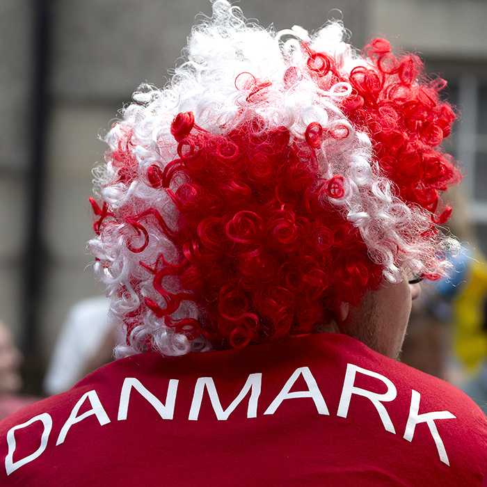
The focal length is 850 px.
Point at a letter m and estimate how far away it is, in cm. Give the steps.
Position in the image: (216, 399)
Edge pixels: (191, 402), (259, 392)
Size in the image = sqrt((259 - 191)^2 + (402 - 392)^2) = 69 px
Actual size ≈ 6.0 cm
Depth = focal length * actual size / size in the image = 850 * 6.0 / 69 = 73.9 cm
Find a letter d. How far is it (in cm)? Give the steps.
Position in the image: (12, 443)
Edge pixels: (5, 469), (49, 414)
Size in the image = sqrt((49 - 5)^2 + (469 - 414)^2) = 70 px
Actual size ≈ 6.2 cm
Depth = focal length * actual size / size in the image = 850 * 6.2 / 70 = 75.3 cm
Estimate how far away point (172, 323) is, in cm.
77.2
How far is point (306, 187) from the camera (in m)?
0.749
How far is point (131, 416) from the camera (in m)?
0.736
